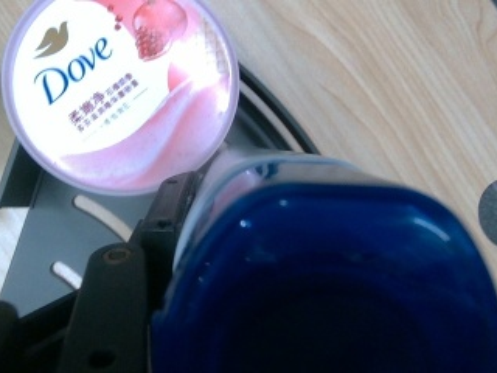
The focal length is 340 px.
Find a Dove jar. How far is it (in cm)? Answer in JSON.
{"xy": [120, 73], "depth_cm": 13.9}
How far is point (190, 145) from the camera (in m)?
0.141
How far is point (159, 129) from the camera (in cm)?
14.0
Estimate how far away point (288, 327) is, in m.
0.068
